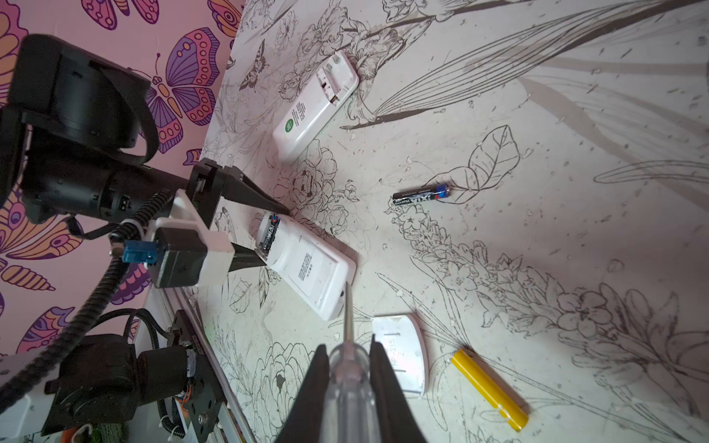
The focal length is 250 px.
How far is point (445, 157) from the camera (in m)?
0.189
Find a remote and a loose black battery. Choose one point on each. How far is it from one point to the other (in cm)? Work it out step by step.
Remote: pixel (307, 268), depth ≈ 24.2 cm
Loose black battery: pixel (422, 194), depth ≈ 18.6 cm
Gap in the image plane ≈ 11.4 cm
Depth gap = 24.2 - 18.6 = 5.6 cm
Distance = √(gap in the image plane² + depth gap²) = √(11.4² + 5.6²) = 12.7 cm
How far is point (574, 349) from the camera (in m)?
0.129
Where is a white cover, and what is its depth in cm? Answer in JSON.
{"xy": [403, 356], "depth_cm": 18.4}
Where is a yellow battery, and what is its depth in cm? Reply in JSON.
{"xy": [489, 390], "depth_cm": 14.2}
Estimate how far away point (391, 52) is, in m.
0.240
